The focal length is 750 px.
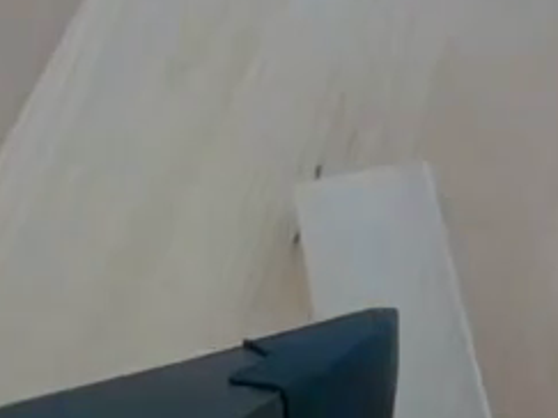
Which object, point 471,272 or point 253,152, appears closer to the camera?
point 471,272

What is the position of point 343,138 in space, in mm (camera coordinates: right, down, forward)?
(16, -17, 179)

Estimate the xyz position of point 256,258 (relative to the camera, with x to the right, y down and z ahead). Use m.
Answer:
(-0.004, 0.011, 0.171)

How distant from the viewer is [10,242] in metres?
0.183

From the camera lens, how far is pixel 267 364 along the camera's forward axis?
0.074 m

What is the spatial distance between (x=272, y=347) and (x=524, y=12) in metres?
0.138

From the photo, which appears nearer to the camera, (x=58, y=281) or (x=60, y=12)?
(x=58, y=281)

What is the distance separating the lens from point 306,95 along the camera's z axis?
18.5cm

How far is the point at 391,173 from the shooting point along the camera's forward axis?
0.160 m

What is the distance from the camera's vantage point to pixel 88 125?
0.628ft

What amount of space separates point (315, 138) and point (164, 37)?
49 millimetres

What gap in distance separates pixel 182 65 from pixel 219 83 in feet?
0.036

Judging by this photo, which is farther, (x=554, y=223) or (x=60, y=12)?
(x=60, y=12)

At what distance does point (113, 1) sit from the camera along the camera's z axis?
0.671 feet

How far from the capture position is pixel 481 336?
15.6 cm

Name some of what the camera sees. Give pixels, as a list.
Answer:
- tan block [398,315]

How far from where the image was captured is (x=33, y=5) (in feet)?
0.682
